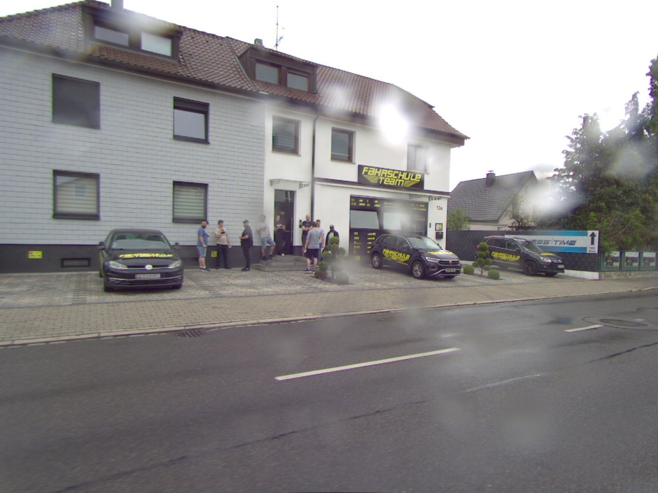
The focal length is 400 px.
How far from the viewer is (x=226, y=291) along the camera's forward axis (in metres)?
10.1

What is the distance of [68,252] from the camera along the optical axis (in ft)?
42.8

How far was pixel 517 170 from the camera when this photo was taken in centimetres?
3982

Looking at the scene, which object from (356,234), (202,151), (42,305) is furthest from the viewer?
(356,234)

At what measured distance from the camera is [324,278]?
13170 mm

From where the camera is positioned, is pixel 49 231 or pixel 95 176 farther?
pixel 95 176

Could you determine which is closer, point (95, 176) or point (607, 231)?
point (95, 176)

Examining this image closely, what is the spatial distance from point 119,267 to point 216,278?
125 inches

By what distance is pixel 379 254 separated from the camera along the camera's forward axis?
55.2 ft

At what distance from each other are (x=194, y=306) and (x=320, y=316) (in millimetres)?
2582

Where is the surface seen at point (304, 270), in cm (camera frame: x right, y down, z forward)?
(-87, 84, 1468)

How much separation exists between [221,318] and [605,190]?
20737mm

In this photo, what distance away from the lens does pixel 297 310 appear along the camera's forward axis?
8.56m

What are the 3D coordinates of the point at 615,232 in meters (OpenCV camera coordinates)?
(13.88, -0.63, 19.34)

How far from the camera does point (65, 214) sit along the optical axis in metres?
13.1

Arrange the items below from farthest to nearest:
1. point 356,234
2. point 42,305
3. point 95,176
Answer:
point 356,234 > point 95,176 > point 42,305

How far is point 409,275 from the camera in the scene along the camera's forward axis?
14.7 meters

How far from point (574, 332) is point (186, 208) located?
12789 mm

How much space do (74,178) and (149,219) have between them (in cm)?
253

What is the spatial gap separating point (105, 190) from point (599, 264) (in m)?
20.9

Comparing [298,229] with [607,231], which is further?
[607,231]

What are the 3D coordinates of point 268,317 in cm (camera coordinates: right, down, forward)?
(-120, 136, 805)

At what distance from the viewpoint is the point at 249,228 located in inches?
584
